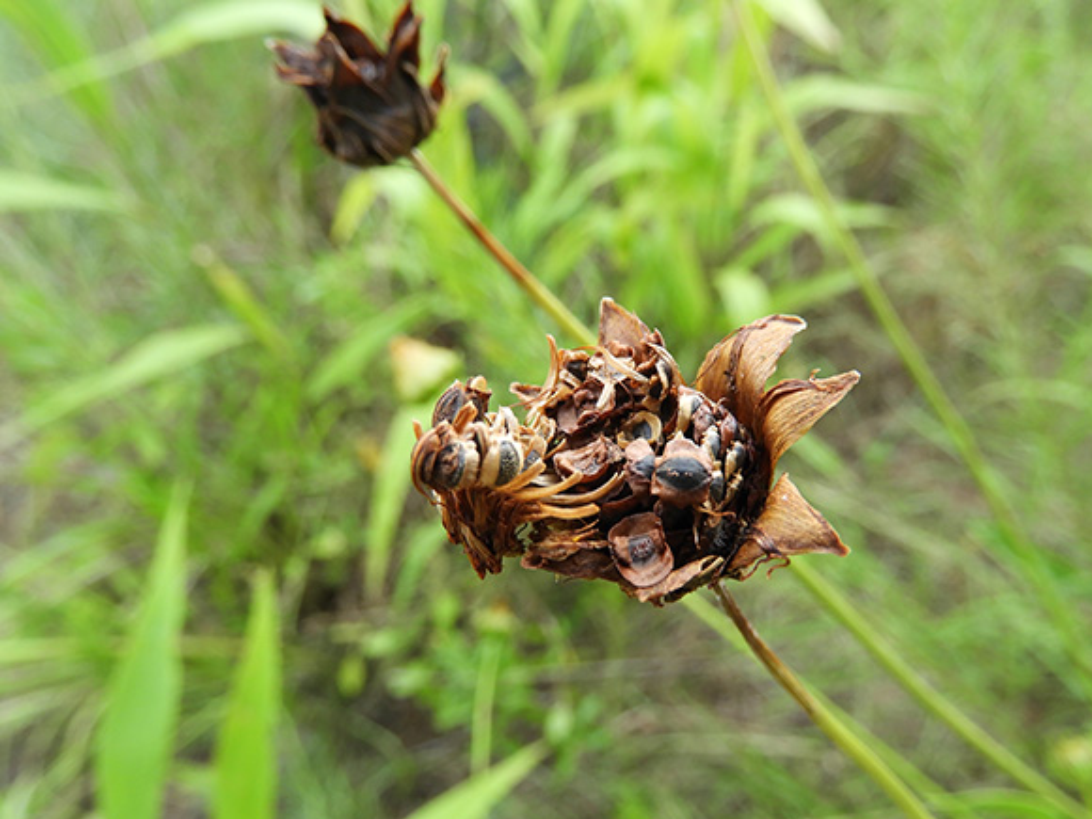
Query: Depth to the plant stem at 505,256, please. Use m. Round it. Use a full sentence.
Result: From where the picture was taken, the plant stem at 505,256 is about 0.08 metres away.
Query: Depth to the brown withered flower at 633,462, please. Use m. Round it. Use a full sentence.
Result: From where the picture was taken, the brown withered flower at 633,462 is about 0.07 metres away.
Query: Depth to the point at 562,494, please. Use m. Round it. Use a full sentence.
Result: From where the picture was taken, the point at 562,494 is about 0.07 metres away.
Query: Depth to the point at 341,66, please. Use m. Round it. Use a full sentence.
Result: From where the picture was taken, the point at 341,66 is about 0.09 metres away.
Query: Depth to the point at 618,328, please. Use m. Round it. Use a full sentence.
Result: From where the picture was taken, the point at 618,328 is about 0.07 metres away.
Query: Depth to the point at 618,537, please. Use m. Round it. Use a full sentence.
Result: From where the picture was taken, the point at 618,537 is about 0.07 metres away.
